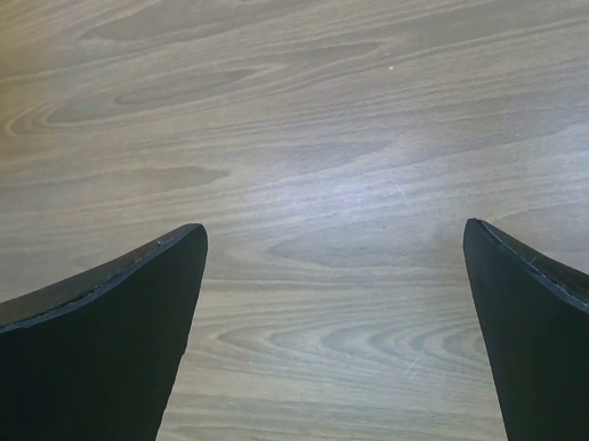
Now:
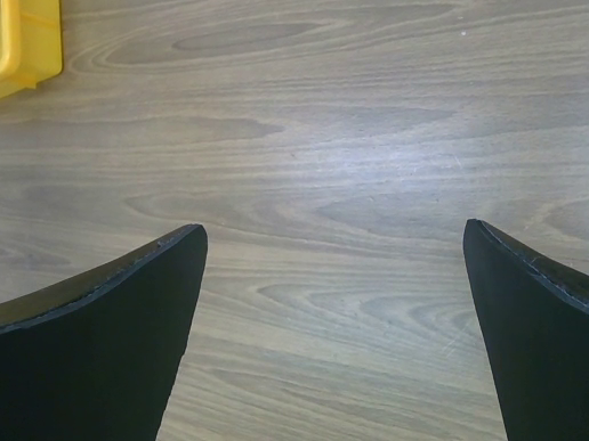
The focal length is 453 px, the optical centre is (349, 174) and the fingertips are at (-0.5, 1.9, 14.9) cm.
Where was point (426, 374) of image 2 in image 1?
[391, 401]
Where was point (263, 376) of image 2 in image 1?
[230, 427]
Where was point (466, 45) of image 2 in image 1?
[394, 78]
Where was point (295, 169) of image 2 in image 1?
[244, 211]
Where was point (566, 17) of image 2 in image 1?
[481, 46]
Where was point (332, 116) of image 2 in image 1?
[276, 156]
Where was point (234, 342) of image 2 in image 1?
[198, 395]
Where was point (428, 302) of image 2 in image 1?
[386, 328]
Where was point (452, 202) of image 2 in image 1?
[398, 227]
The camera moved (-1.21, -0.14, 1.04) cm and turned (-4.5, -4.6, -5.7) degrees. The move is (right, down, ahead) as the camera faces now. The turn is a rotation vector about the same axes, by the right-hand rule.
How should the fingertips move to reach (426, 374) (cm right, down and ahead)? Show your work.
Same point in image 1: (391, 401)
Lens distortion: small
Without the rotation = (391, 401) rotated by (4.5, 4.6, 5.7) degrees = (405, 365)
Disparity in x = 405 - 426 = -21 px
Pixels from centre = 405 - 349 = 56 px
Depth = (focal length · move right - pixels from centre · move ahead) / disparity = (453 · (-1.21) - 56 · 1.04) / (-21) = (-548.13 - 58.24) / (-21) = -606.37 / (-21) = 28.9 cm
Right of the camera ≈ 5.0 cm
Down from the camera ≈ 12.9 cm
Offset = (right, down, depth) - fingertips = (5.0, 12.9, 28.9) - (-0.5, 1.9, 14.9) = (5.5, 11.0, 14.0) cm
Would the fingertips close on that exact spot? no
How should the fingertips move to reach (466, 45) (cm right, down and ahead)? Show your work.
Same point in image 1: (394, 78)
Lens distortion: small
Without the rotation = (394, 78) rotated by (4.5, 4.6, 5.7) degrees = (444, 46)
Disparity in x = 444 - 466 = -22 px
Pixels from centre = 444 - 349 = 95 px
Depth = (focal length · move right - pixels from centre · move ahead) / disparity = (453 · (-1.21) - 95 · 1.04) / (-22) = (-548.13 - 98.8) / (-22) = -646.93 / (-22) = 29.4 cm
Right of the camera = (x - centre x) · depth / focal length = (466 - 349) · 29.4 / 453 = 7.6 cm
Down from the camera = (y - centre y) · depth / focal length = (45 - 174) · 29.4 / 453 = -8.4 cm
Offset = (right, down, depth) - fingertips = (7.6, -8.4, 29.4) - (-0.5, 1.9, 14.9) = (8.1, -10.3, 14.5) cm
Would the fingertips close on that exact spot? no
